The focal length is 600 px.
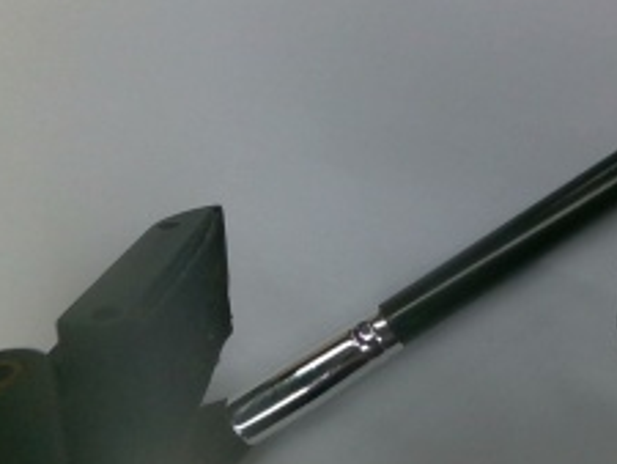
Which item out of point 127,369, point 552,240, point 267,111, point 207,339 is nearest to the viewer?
point 127,369

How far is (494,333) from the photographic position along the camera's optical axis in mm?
145

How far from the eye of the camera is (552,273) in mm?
142

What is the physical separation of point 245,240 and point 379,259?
0.038 metres

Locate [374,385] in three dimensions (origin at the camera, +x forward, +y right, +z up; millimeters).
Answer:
(153, 17, -39)

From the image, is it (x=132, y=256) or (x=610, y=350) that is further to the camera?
(x=610, y=350)

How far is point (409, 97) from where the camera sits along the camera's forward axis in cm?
15.9

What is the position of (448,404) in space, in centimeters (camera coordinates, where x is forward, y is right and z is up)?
(14.7, 3.5, -4.3)

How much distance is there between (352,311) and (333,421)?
0.093ft

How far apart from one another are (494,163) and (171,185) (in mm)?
92

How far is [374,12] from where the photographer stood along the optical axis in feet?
0.541

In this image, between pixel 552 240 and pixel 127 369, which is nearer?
pixel 127 369

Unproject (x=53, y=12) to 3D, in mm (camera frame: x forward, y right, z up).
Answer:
(198, -81, 71)

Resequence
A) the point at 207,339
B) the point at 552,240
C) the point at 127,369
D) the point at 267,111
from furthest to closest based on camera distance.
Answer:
the point at 267,111, the point at 552,240, the point at 207,339, the point at 127,369

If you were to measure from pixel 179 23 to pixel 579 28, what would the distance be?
4.58 inches

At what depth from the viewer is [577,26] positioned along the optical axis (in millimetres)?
147

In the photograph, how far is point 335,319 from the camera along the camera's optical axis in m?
0.158

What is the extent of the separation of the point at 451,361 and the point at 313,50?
0.093 meters

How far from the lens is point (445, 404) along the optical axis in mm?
147

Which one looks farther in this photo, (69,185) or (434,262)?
(69,185)

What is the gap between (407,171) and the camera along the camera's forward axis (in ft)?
0.514

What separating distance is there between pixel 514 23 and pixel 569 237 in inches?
2.36

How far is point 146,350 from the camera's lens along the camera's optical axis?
0.242 feet
